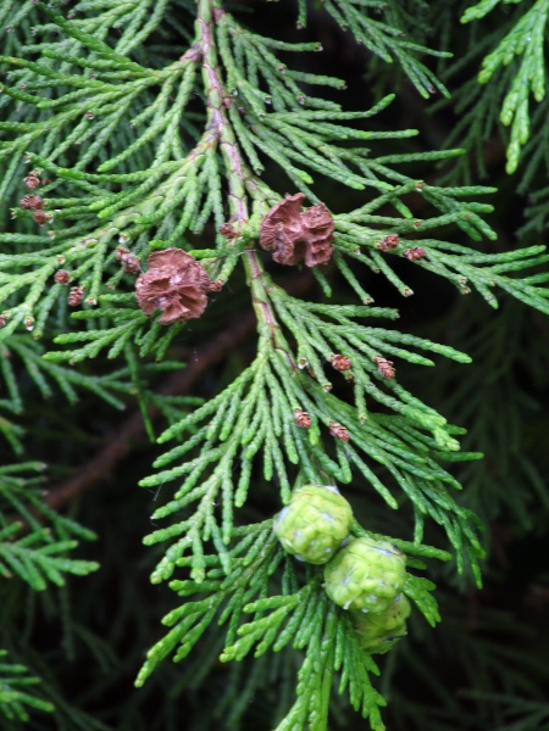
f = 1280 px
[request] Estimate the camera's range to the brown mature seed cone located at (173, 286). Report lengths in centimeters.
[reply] 16.9
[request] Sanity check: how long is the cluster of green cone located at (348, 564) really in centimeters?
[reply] 2.3
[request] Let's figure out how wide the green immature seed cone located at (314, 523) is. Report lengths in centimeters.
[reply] 1.0
